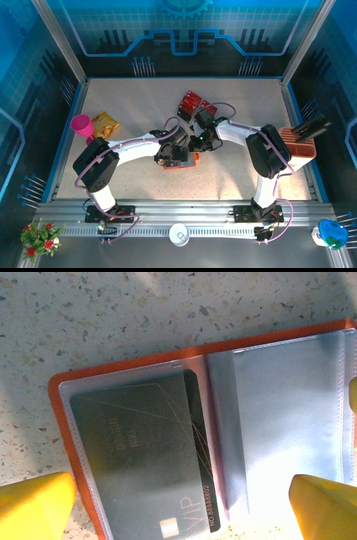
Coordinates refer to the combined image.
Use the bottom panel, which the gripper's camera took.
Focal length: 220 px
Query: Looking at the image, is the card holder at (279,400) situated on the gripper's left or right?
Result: right
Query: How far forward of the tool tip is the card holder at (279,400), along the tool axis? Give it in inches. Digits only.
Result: 1.0
